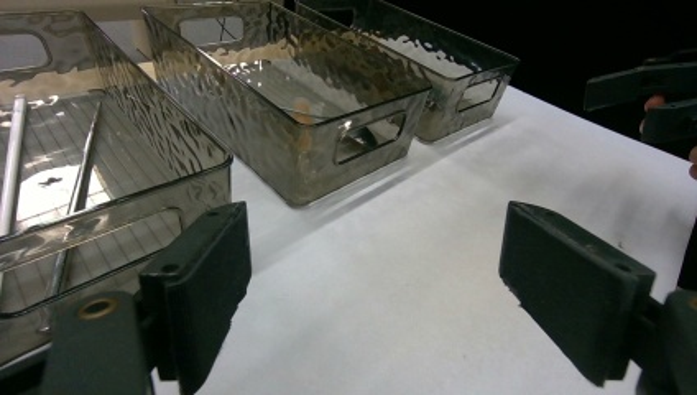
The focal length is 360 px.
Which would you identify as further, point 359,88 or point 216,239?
point 359,88

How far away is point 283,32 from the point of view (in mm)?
440

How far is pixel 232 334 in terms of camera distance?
201 millimetres

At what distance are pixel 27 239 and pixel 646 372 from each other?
198 mm

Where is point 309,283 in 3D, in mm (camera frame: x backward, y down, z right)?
(-235, 56, -25)

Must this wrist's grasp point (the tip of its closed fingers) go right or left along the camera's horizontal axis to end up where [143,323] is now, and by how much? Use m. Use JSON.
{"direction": "left", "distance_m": 0.046}

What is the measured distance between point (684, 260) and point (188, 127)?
42.6 cm

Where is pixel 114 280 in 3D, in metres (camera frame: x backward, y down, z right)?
(-0.185, 0.043, -0.122)

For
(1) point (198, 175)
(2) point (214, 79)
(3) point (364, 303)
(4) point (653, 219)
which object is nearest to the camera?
(1) point (198, 175)

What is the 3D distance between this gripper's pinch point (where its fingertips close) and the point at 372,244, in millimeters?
160

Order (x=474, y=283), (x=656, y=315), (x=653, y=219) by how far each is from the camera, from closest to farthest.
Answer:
(x=656, y=315)
(x=474, y=283)
(x=653, y=219)

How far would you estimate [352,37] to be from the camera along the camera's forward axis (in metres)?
0.407

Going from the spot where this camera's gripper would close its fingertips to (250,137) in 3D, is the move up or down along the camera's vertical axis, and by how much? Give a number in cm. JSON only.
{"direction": "up", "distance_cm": 5.6}

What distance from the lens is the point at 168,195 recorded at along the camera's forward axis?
176 millimetres

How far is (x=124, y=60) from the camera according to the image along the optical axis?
0.900 ft

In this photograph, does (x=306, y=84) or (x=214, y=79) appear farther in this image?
(x=306, y=84)

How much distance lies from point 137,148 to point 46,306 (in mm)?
168

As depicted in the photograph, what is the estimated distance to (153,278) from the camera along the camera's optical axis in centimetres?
6.3

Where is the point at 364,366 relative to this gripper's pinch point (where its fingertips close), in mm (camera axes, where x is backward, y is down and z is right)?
(-87, 87, -1)

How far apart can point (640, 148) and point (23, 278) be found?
657 mm

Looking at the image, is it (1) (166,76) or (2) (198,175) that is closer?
(2) (198,175)

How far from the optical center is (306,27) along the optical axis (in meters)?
0.408

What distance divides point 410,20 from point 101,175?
1.464 feet

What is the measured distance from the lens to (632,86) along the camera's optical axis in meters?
0.283

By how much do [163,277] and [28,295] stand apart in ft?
0.646

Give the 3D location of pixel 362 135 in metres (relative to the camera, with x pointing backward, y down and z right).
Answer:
(-0.365, -0.063, 0.014)

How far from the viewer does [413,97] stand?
305mm
